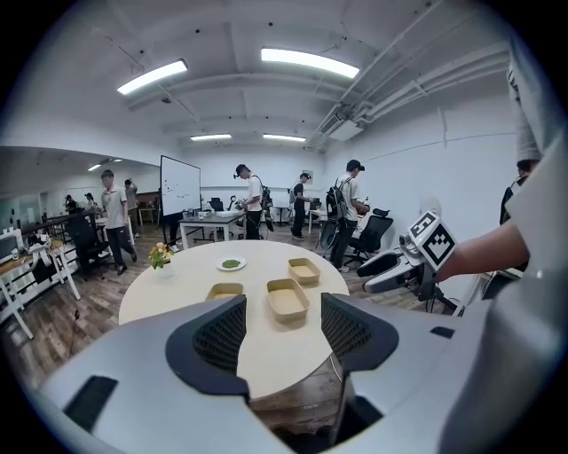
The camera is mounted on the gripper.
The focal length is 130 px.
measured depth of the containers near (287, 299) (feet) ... 1.5
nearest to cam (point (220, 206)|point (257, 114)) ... point (257, 114)
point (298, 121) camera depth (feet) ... 10.9
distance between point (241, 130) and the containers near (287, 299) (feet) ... 15.8
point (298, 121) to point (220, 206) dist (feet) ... 11.7
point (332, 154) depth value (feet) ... 13.9
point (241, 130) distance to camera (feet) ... 11.9
